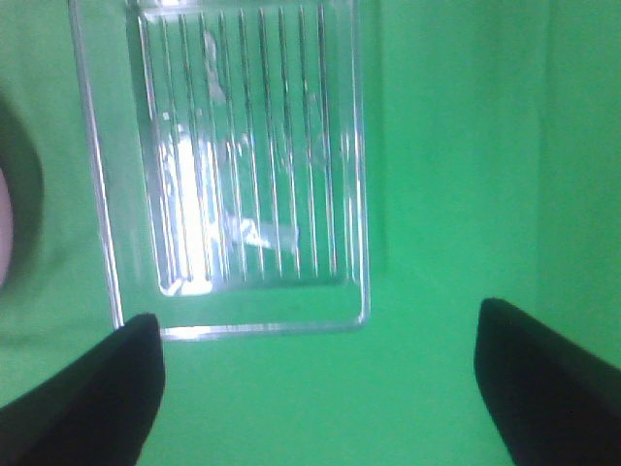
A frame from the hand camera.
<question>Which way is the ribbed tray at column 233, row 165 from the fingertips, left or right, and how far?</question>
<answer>Left by 4.3 centimetres.</answer>
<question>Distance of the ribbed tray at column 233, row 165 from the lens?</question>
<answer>About 29.2 centimetres.</answer>
